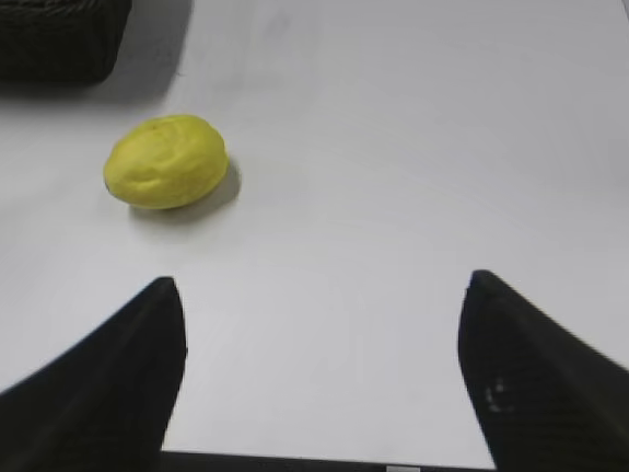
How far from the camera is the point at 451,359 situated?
1.138 ft

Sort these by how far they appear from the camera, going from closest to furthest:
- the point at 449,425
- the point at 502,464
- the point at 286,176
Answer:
the point at 502,464, the point at 449,425, the point at 286,176

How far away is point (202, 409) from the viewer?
1.094ft

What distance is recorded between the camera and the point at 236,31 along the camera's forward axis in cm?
48.3

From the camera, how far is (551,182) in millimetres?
409

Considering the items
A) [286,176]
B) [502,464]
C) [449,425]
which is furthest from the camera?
[286,176]

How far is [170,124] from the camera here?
0.359m

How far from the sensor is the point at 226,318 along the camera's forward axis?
0.359 metres

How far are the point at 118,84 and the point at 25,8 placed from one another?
0.338 feet

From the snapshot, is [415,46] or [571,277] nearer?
[571,277]

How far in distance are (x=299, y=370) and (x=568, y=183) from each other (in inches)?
9.79

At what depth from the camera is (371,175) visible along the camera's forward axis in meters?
0.411

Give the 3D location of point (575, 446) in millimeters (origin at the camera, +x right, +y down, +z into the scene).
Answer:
(35, 28, 72)

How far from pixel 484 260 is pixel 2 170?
1.187ft

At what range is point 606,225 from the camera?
39.2 cm

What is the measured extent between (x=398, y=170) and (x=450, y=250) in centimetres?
7.6

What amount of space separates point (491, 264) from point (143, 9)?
0.382 metres

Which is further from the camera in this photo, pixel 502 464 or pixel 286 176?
pixel 286 176

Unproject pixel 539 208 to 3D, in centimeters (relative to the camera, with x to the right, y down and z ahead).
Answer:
(16.9, -2.1, 39.8)

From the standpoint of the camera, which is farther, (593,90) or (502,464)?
(593,90)

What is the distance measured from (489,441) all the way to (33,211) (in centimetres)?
37.6

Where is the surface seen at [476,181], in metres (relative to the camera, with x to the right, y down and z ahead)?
(0.125, -0.042, 0.410)

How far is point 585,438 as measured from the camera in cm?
7.0
